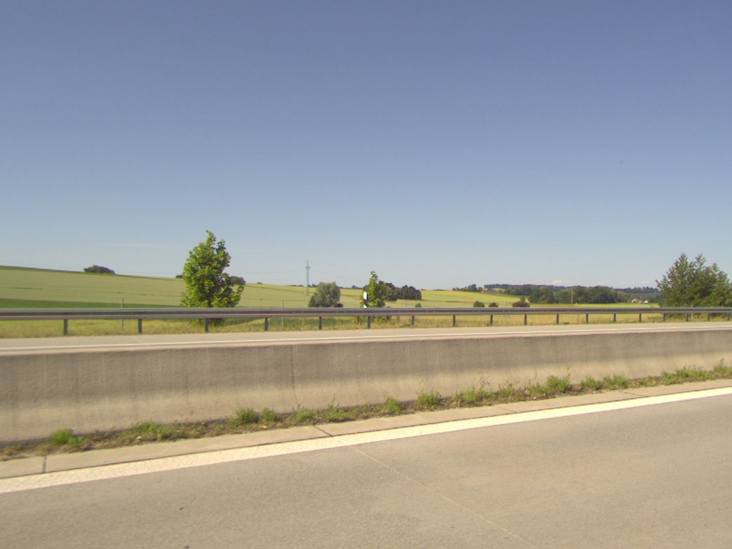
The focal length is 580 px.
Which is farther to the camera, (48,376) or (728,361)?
(728,361)

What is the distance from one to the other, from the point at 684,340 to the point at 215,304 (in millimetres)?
16968

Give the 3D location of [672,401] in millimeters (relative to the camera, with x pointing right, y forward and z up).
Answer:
(4003, 7503, -1592)

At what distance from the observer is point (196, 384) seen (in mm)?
6004

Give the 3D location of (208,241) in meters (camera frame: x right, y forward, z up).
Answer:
(-6.46, 23.85, 1.28)

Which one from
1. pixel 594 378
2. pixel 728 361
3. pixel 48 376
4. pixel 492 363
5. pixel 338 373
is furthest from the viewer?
pixel 728 361

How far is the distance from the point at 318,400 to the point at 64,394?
8.40ft

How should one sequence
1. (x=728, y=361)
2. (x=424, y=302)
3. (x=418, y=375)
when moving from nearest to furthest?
(x=418, y=375) < (x=728, y=361) < (x=424, y=302)

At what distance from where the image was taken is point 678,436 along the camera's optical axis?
5773 millimetres

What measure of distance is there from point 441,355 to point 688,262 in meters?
38.0

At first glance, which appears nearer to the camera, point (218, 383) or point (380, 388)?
point (218, 383)

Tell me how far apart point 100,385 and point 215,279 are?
1855 centimetres

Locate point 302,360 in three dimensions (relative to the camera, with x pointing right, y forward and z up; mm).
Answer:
(-722, 6638, -947)

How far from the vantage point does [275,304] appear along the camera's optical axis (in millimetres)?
19766

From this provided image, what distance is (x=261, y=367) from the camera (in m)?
6.38

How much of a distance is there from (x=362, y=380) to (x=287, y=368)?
0.96 m

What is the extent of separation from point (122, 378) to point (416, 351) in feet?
11.5

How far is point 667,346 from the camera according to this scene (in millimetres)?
10128

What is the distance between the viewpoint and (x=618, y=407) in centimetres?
711

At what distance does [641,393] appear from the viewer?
801cm

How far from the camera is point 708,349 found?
10719 millimetres

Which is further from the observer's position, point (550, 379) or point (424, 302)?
point (424, 302)

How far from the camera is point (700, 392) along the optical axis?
27.1 feet
